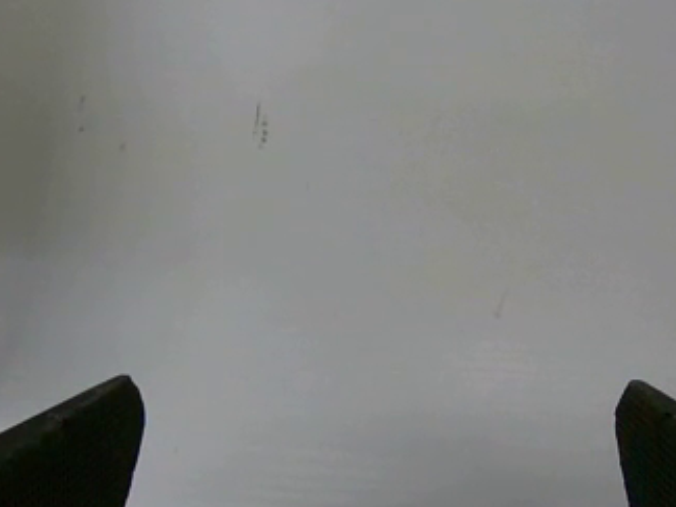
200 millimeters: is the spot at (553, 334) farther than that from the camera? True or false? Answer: True
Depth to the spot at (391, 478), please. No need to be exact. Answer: 34 centimeters
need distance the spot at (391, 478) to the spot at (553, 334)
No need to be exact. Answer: 10 centimeters
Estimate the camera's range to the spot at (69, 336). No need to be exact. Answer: 32 centimeters
